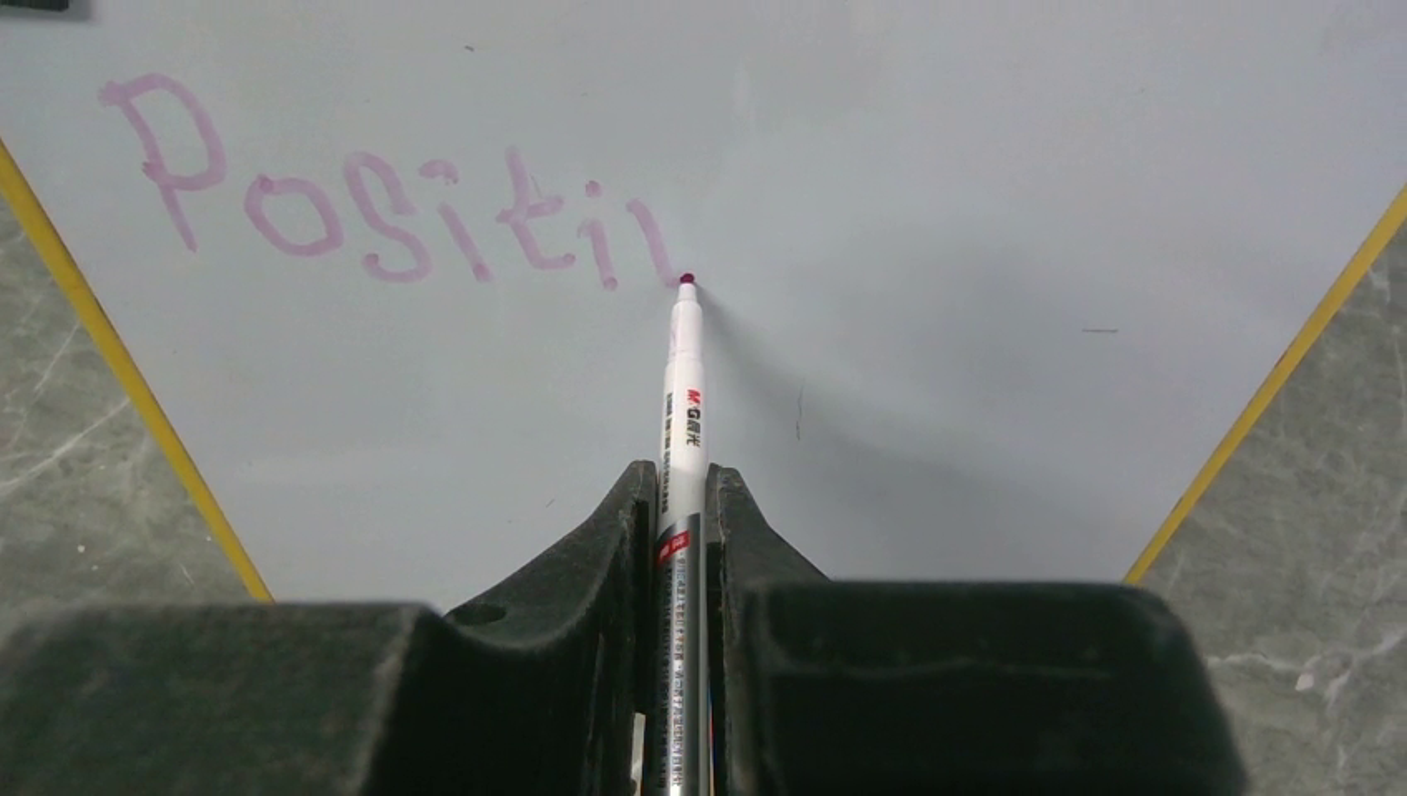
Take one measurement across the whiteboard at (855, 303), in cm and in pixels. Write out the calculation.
Actual size ≈ 33.2 cm
Endpoints: (102, 303), (1314, 303)
Size in the image = 1314 − 102 = 1212 px
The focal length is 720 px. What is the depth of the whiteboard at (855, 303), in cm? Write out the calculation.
Depth = focal length × actual size ÷ size in the image = 720 × 33.2 ÷ 1212 = 19.7 cm
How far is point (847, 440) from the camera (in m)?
0.232
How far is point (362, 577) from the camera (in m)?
0.262
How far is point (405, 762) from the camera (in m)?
0.039
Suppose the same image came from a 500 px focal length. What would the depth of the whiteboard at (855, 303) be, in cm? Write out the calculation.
Depth = focal length × actual size ÷ size in the image = 500 × 33.2 ÷ 1212 = 13.7 cm
